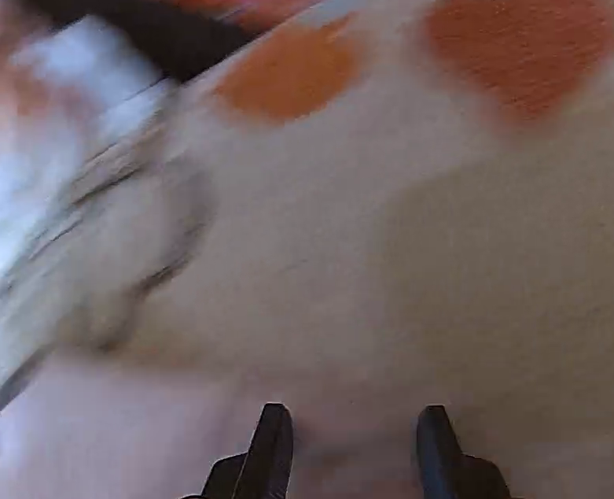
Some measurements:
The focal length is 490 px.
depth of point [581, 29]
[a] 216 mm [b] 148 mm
b
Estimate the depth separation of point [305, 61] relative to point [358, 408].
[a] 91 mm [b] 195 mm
a
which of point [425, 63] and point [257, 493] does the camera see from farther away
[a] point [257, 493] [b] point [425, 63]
b
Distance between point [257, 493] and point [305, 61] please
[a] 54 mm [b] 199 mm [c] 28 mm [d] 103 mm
b
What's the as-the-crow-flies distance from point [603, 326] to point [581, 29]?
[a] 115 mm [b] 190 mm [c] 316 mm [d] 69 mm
a
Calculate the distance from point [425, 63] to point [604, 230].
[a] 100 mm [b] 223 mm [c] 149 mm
a
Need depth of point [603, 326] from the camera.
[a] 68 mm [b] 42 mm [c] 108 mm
c
